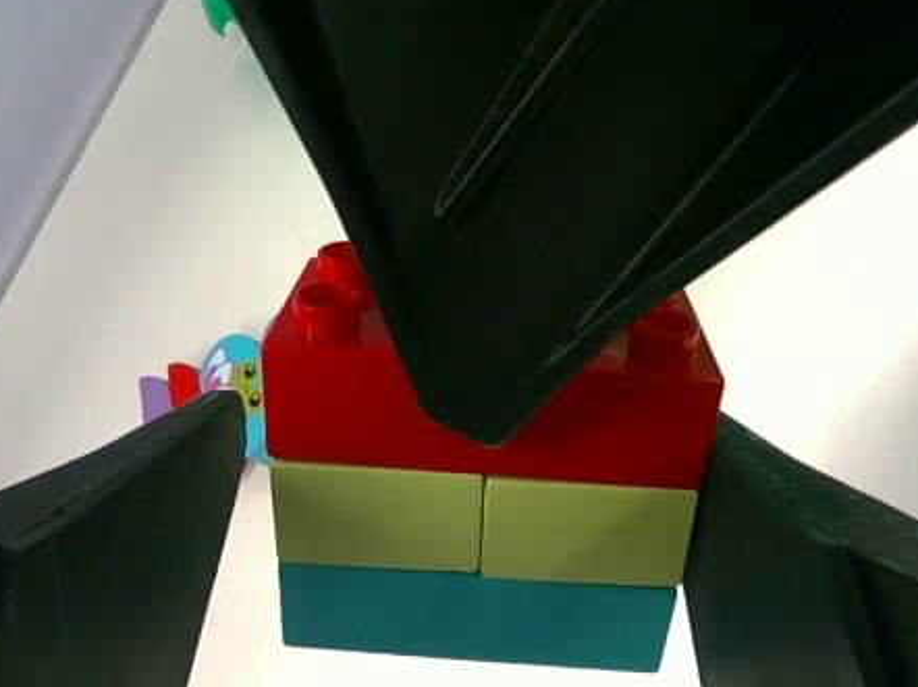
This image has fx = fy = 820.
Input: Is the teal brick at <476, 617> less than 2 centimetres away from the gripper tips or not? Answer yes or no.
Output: No.
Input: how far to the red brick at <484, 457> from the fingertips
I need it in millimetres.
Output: 35 millimetres.
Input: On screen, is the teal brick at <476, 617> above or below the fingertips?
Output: Below.
